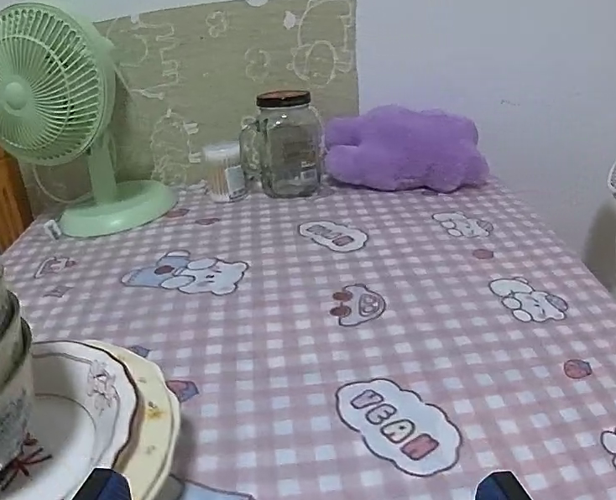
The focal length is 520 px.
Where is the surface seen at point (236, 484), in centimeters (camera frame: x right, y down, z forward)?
(-4.2, 13.4, 27.3)

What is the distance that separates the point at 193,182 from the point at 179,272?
0.311 m

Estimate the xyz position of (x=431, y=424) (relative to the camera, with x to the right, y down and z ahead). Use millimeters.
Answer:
(80, 109, 309)

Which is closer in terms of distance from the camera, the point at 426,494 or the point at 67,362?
the point at 426,494

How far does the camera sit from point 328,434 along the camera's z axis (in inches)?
12.11

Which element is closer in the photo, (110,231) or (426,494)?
(426,494)

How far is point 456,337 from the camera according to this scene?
393mm

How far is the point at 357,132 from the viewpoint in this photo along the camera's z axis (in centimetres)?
72.5

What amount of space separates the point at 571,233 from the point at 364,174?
43.0 cm

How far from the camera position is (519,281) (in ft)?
1.547

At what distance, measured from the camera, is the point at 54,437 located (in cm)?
27.7

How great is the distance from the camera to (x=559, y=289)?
45.5 centimetres

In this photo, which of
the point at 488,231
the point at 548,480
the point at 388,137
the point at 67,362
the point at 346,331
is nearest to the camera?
the point at 548,480

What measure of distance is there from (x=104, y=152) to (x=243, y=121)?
0.214 m

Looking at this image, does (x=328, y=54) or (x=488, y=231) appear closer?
(x=488, y=231)

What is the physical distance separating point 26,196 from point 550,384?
82.1cm

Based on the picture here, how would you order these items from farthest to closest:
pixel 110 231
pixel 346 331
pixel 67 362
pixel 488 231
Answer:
pixel 110 231, pixel 488 231, pixel 346 331, pixel 67 362

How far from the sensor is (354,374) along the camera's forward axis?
1.180 ft

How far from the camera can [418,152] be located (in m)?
0.687

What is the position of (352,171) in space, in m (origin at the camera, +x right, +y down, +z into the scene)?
(0.061, -0.109, 0.706)

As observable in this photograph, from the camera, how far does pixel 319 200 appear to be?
68.3cm

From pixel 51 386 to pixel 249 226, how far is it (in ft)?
1.139

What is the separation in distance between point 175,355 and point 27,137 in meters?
0.363
